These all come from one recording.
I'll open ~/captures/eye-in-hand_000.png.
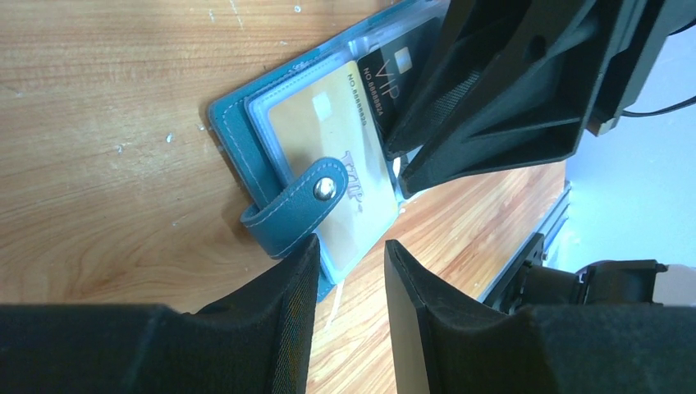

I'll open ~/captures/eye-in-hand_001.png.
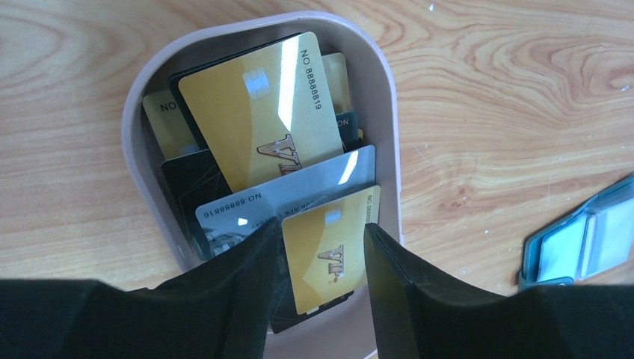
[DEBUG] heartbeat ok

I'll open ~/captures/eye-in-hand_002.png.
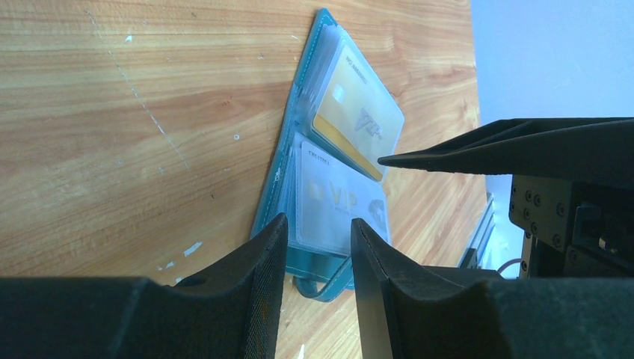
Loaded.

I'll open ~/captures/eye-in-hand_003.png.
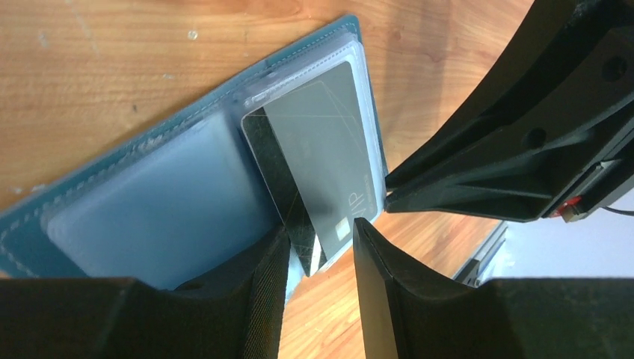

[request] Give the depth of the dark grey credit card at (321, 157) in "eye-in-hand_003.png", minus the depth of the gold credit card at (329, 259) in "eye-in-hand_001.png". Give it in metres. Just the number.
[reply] -0.036
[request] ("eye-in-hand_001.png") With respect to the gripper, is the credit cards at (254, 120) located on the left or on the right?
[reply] left
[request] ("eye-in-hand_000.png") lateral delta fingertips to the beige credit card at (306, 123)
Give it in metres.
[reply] left by 0.019
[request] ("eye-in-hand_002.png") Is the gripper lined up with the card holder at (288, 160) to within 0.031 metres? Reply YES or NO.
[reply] YES
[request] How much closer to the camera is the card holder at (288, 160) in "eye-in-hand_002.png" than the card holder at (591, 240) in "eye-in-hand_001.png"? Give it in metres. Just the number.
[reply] 0.156
